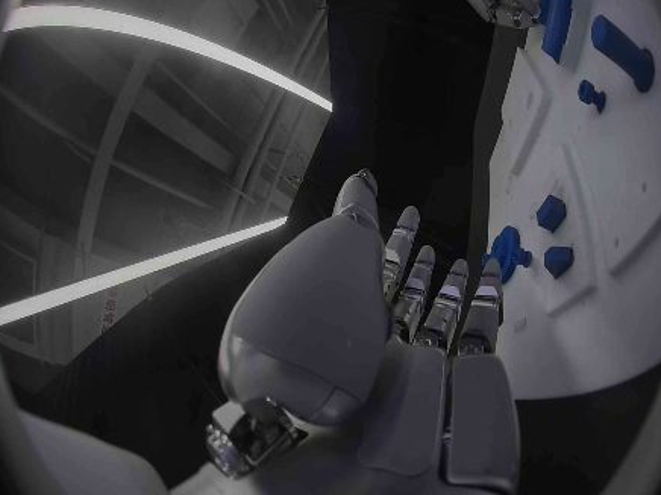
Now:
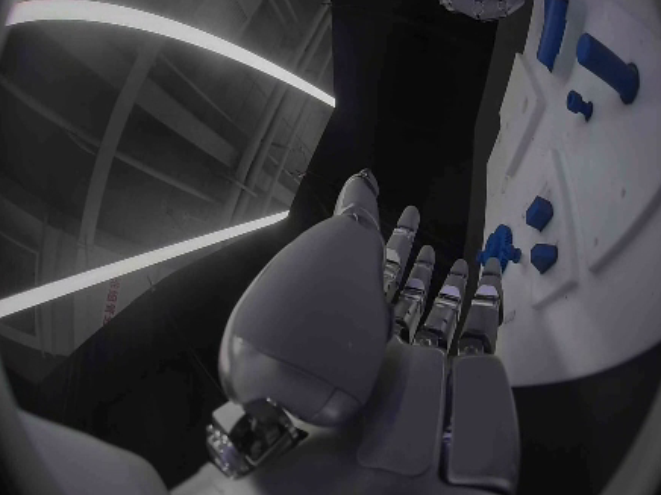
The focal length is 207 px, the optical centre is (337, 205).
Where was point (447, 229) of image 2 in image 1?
[448, 231]
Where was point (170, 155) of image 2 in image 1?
[167, 162]
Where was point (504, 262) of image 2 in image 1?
[512, 266]
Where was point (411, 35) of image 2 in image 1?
[408, 37]
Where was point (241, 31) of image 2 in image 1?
[238, 36]
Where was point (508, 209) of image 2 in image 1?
[514, 210]
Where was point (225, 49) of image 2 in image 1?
[221, 55]
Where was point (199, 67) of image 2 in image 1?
[195, 73]
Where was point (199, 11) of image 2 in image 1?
[195, 17]
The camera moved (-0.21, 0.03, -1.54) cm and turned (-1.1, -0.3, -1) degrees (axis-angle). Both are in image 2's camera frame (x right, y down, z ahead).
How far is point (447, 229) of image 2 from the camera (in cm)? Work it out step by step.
In image 1: (448, 231)
Lens distortion: too large to triangulate
Depth ≈ 107.3 cm
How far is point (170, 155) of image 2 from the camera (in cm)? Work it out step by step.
In image 1: (167, 162)
Lens distortion: too large to triangulate
Depth ≈ 173.6 cm
